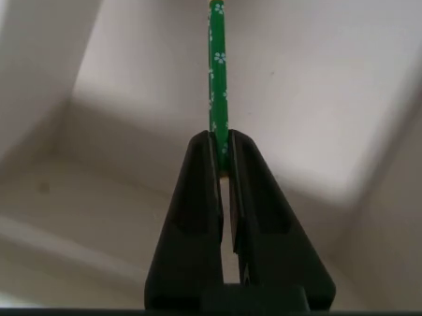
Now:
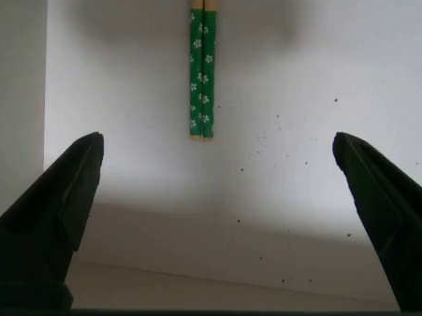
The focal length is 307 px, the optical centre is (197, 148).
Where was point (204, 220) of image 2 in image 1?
[172, 143]
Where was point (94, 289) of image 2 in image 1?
[84, 175]
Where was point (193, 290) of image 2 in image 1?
[154, 196]
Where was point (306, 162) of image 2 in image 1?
[247, 111]
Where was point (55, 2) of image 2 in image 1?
out of view
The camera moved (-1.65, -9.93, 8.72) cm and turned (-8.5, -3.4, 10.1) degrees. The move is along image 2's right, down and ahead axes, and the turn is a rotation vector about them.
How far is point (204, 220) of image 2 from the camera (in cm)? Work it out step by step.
Same point in image 1: (172, 143)
Lens distortion: small
With the camera's turn undone = (172, 143) rotated by (8.5, 3.4, -10.1) degrees = (185, 100)
Disparity in y = 100 - 220 = -120 px
Pixels from centre = 100 - 148 = -48 px
Depth = (focal length * move down - pixels from centre * move ahead) / disparity = (307 * (-9.93) - (-48) * 8.72) / (-120) = (-3048.51 - (-418.56)) / (-120) = -2629.95 / (-120) = 21.9 cm
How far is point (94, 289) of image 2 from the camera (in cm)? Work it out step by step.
Same point in image 1: (84, 175)
Lens distortion: small
With the camera's turn undone = (84, 175) rotated by (8.5, 3.4, -10.1) degrees = (107, 147)
Disparity in y = 147 - 289 = -142 px
Pixels from centre = 147 - 148 = -1 px
Depth = (focal length * move down - pixels from centre * move ahead) / disparity = (307 * (-9.93) - (-1) * 8.72) / (-142) = (-3048.51 - (-8.72)) / (-142) = -3039.79 / (-142) = 21.4 cm
